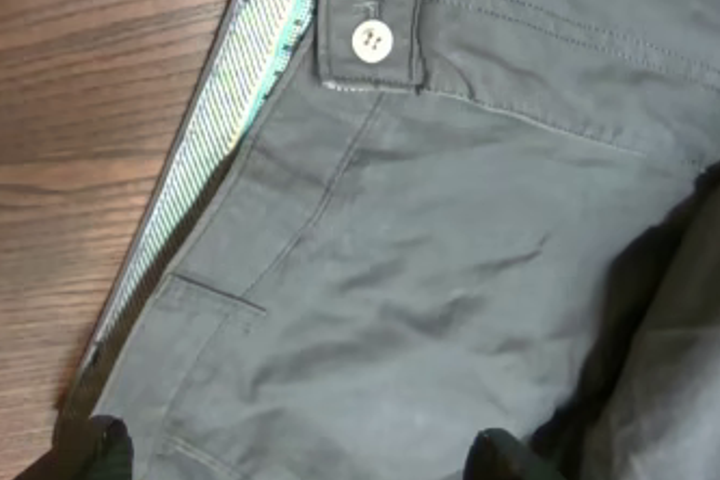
(1) Looking at the image, does the pale button located at (370, 33) sit to the right of the end effector?
A. Yes
B. No
Solution: A
(2) Range to the pale button located at (370, 33)?
A. 12.6 cm
B. 55.9 cm
C. 26.6 cm
Solution: C
(3) Looking at the wrist camera feed, what's the up/down separation between the pale button located at (370, 33) and the gripper's pointing line, in cm?
Solution: up 1.4 cm
